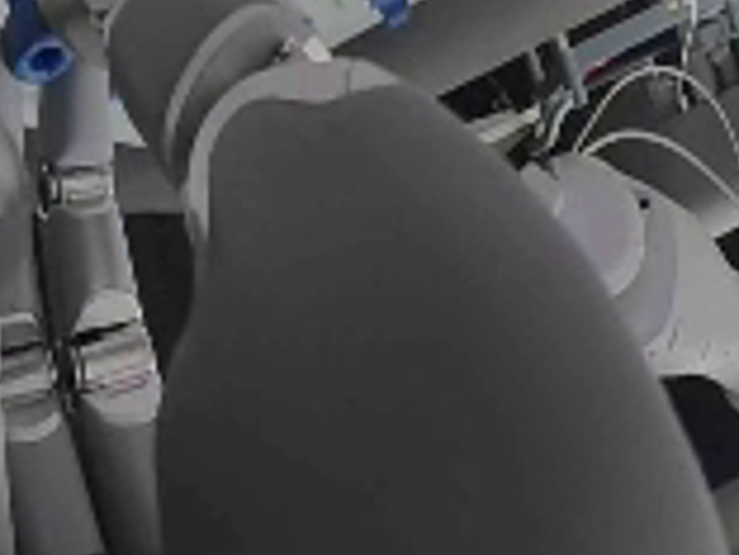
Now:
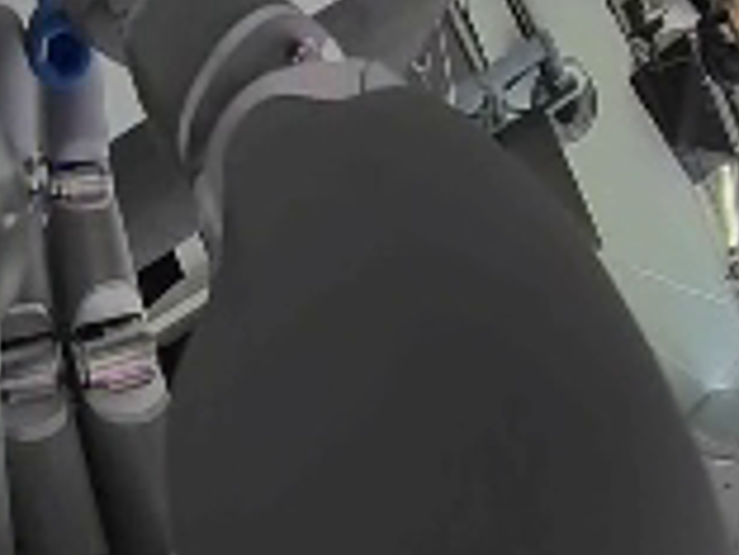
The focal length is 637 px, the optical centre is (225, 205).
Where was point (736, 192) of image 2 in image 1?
out of view
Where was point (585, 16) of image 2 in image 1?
out of view
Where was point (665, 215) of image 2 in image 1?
out of view
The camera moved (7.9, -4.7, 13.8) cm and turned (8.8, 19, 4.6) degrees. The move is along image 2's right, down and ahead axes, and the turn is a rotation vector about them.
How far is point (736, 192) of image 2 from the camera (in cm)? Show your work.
Same point in image 1: out of view, so can't triangulate
Depth by eye ≈ 289.9 cm
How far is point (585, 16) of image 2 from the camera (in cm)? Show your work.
Same point in image 1: out of view, so can't triangulate
Depth by eye ≈ 299.3 cm
